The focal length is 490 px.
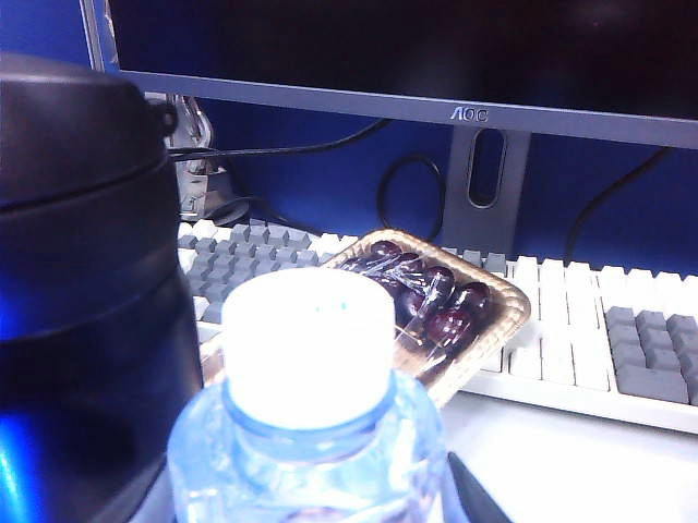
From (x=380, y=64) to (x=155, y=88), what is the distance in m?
0.193

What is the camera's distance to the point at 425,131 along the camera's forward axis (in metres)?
0.465

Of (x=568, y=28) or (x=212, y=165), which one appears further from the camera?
(x=212, y=165)

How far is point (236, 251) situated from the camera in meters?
0.421

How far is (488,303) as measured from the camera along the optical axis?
1.027 feet

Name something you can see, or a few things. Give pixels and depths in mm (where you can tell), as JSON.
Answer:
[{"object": "white cap", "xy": [308, 343]}, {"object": "monitor", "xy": [436, 56], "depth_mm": 319}]

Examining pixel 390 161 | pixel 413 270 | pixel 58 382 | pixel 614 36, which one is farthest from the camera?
pixel 390 161

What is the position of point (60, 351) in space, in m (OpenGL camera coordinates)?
(-0.055, -0.017, -0.093)

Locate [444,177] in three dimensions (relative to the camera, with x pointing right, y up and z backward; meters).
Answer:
(0.085, 0.079, -0.473)

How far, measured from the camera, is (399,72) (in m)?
0.331

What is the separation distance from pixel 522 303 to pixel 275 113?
31.8 cm

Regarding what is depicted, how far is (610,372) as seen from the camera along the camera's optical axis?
0.311m

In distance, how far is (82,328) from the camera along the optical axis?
94 millimetres

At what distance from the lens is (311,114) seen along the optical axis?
49.0 centimetres

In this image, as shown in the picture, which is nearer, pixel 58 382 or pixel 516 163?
pixel 58 382

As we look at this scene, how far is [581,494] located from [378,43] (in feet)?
0.976

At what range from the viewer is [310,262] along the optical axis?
0.412 meters

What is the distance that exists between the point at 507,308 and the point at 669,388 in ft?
0.339
